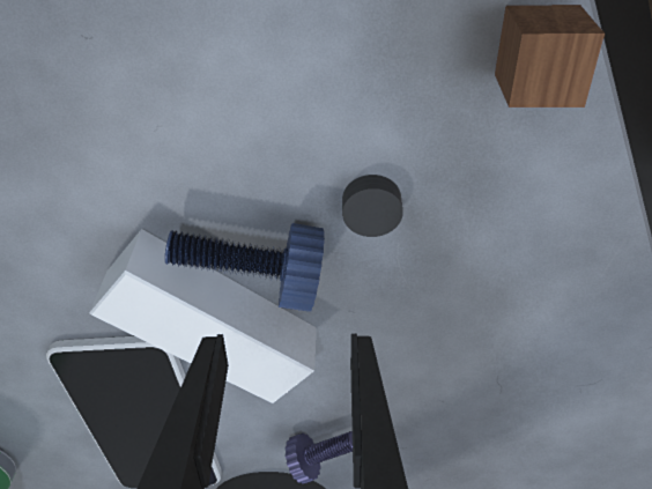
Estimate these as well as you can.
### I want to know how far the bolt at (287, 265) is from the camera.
10.5 inches, roughly.

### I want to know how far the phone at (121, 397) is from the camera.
14.5 inches, roughly.

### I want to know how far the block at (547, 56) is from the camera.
8.3 inches, roughly.

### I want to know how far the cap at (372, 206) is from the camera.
10.7 inches, roughly.

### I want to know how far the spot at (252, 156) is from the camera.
10.6 inches, roughly.

